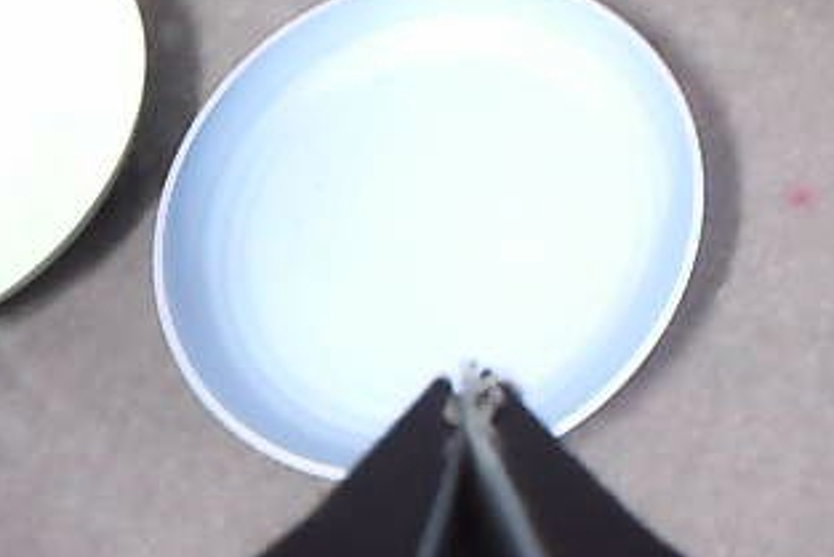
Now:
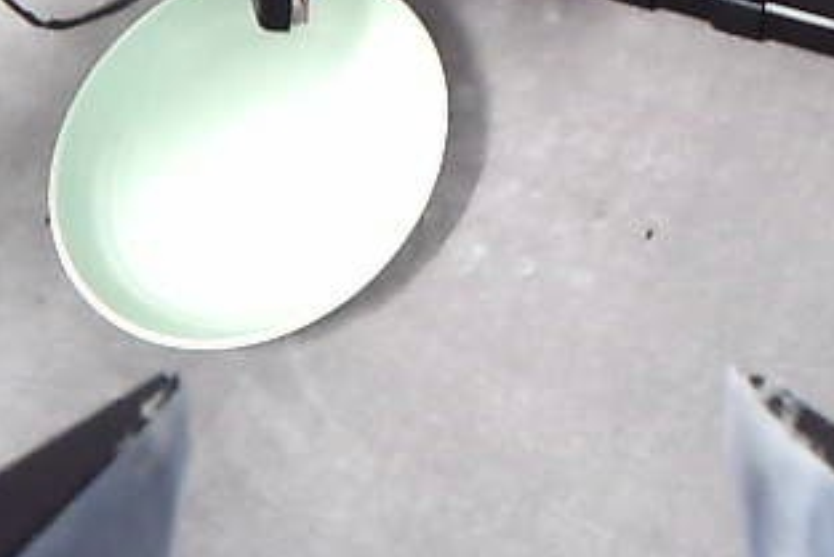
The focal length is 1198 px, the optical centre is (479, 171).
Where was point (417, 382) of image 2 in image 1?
[147, 338]
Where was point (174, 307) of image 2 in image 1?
out of view
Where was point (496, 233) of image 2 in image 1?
[220, 165]
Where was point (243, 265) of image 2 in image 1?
out of view
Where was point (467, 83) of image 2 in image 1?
[171, 22]
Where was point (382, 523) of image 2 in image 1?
[122, 499]
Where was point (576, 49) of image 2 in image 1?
out of view
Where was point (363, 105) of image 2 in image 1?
[61, 65]
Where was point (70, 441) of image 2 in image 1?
on the gripper
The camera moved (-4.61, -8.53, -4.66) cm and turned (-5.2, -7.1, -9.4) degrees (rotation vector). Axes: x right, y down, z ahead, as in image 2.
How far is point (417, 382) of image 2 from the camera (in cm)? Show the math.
In image 1: (147, 338)
Lens distortion: small
With the camera's turn undone = (147, 338) rotated by (5.2, 7.1, 9.4) degrees = (290, 183)
Disparity in y = 183 - 382 = -199 px
Pixels from centre = 183 - 171 = 12 px
Depth = (focal length * move down - pixels from centre * move ahead) / disparity = (1198 * (-8.53) - 12 * (-4.66)) / (-199) = (-10218.94 - (-55.92)) / (-199) = -10163.02 / (-199) = 51.1 cm
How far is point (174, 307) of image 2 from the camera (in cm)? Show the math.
In image 1: out of view, so can't triangulate
Depth: about 55.8 cm
